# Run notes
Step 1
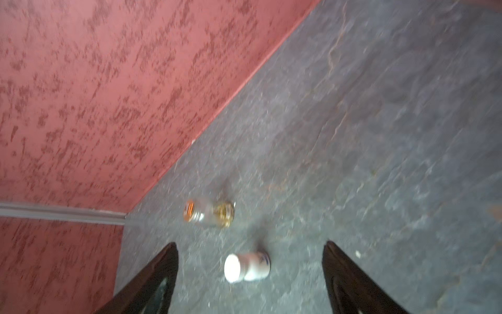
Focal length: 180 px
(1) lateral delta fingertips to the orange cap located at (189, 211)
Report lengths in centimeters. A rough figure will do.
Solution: 10 centimetres left.
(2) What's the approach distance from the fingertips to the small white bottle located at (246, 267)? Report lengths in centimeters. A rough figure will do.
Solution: 9 centimetres.
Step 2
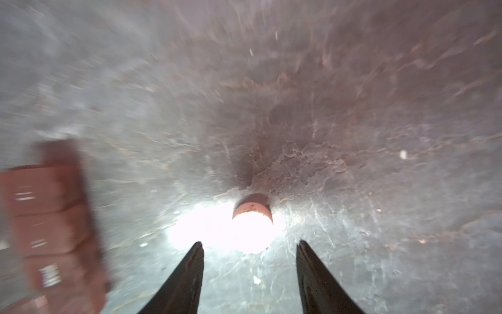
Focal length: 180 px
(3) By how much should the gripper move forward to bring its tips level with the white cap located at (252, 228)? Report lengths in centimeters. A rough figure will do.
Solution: 3 centimetres.
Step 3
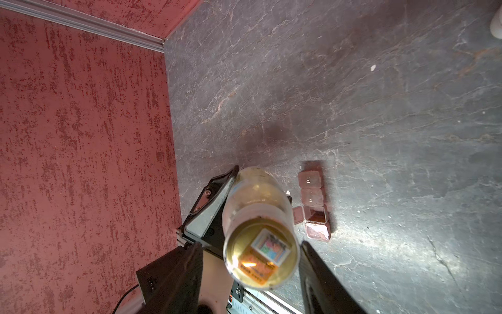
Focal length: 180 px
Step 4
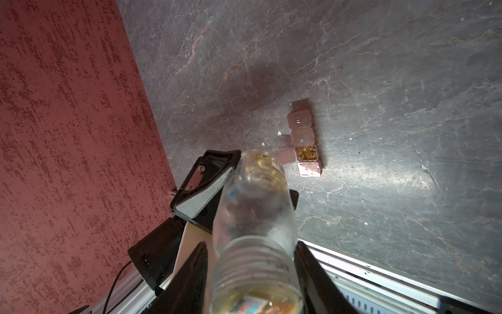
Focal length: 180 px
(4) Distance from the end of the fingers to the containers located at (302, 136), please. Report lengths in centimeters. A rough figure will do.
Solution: 24 centimetres.
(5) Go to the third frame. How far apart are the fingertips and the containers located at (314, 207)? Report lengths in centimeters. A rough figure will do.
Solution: 25 centimetres.
